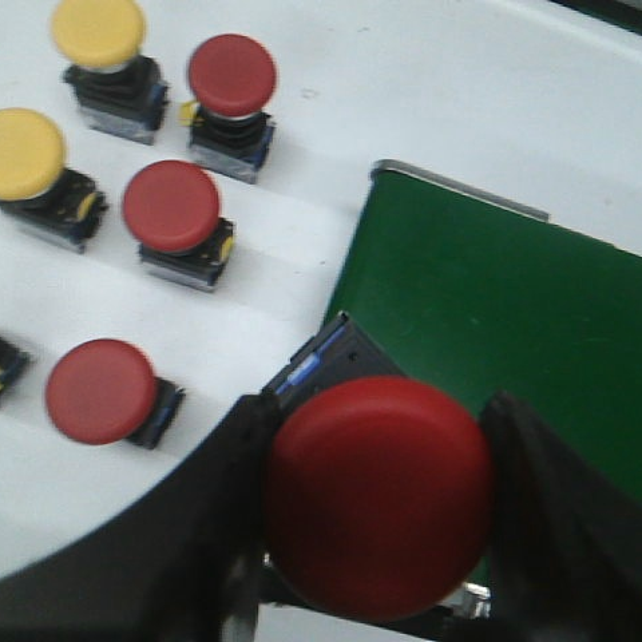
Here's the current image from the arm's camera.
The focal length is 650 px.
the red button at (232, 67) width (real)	4cm
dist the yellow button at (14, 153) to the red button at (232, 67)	9cm
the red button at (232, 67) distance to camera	28cm
